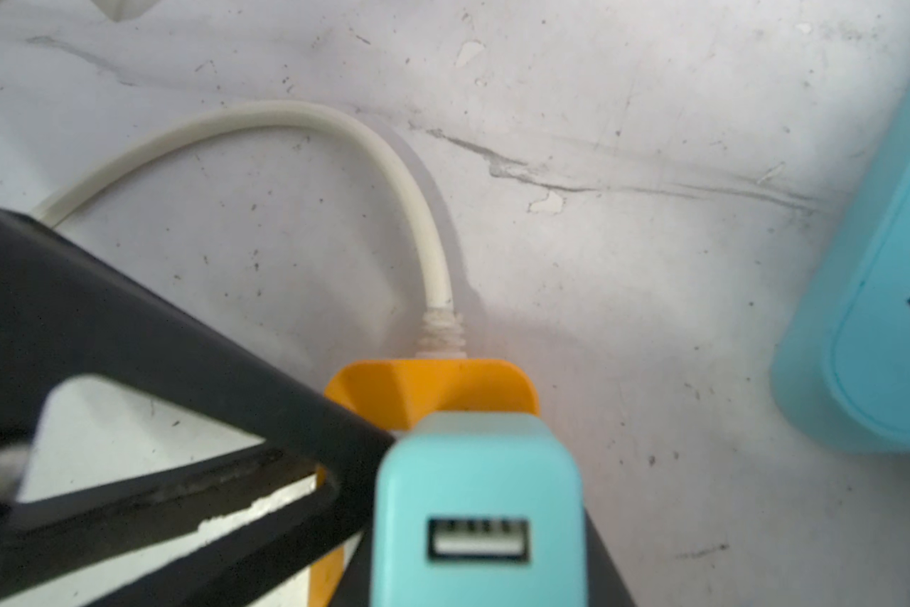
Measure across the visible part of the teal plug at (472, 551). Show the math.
Actual size ≈ 2.5 cm
Endpoints: (372, 551), (586, 551)
Size in pixels = 586 - 372 = 214 px
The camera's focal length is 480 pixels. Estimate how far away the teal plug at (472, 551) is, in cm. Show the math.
Distance = focal length × actual size / size in pixels = 480 × 2.5 / 214 = 5.6 cm
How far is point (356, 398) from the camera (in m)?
0.107
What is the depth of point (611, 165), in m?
0.146
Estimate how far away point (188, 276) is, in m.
0.149
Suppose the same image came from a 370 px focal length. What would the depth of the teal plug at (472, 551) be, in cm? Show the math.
Distance = focal length × actual size / size in pixels = 370 × 2.5 / 214 = 4.3 cm
